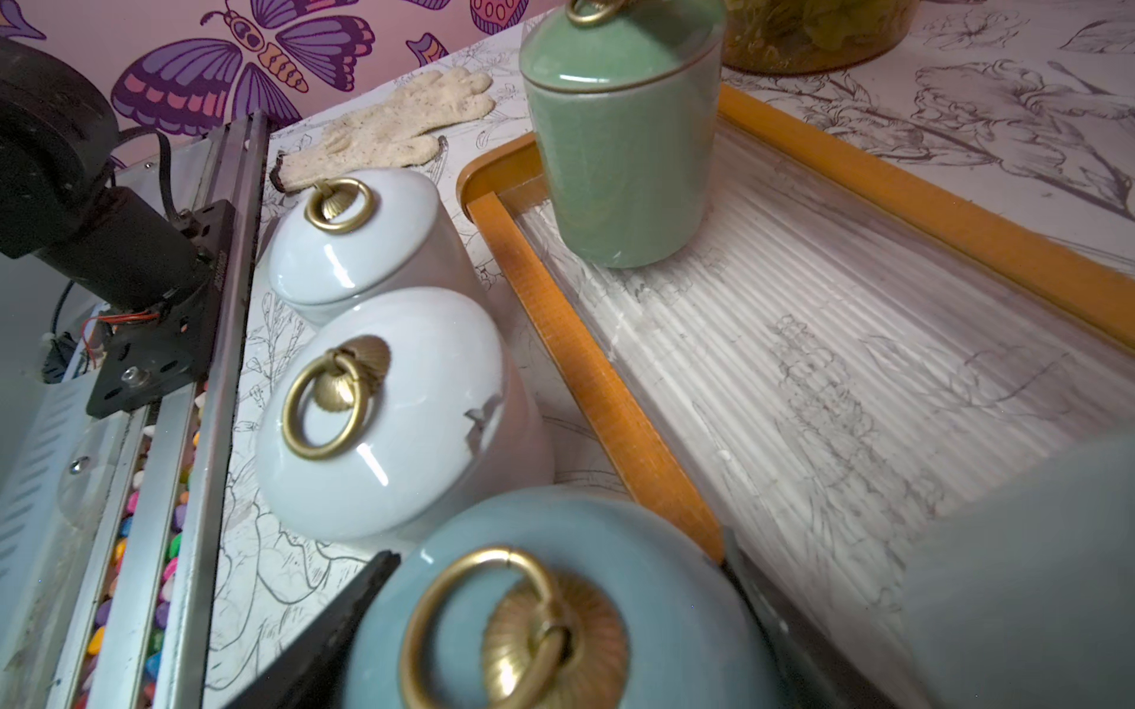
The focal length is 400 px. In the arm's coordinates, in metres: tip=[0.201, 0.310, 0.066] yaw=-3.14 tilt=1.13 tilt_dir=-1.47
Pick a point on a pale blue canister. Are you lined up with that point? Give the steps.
Pale blue canister: at (466, 614)
Spot straight below the gripper: (560, 575)
Gap right in the image: about -0.007 m
Gap up in the image: about -0.011 m
Image right, in the arm's axes = (cos(yaw), sin(yaw)) = (cos(-3.14), sin(-3.14)) = (-1.000, -0.002)
Image up, in the arm's axes = (-sin(yaw), cos(yaw)) = (0.002, -1.000)
Move = gap right * image right + gap up * image up = -0.007 * (-1.000, -0.002) + (-0.011) * (0.002, -1.000) = (0.007, 0.011) m
Goal = tip + move = (0.201, 0.310) + (0.007, 0.011) = (0.208, 0.321) m
Distance to move = sqrt(0.007^2 + 0.011^2) = 0.013 m
Lined up (within 0.02 m)? 0.013 < 0.02, so yes
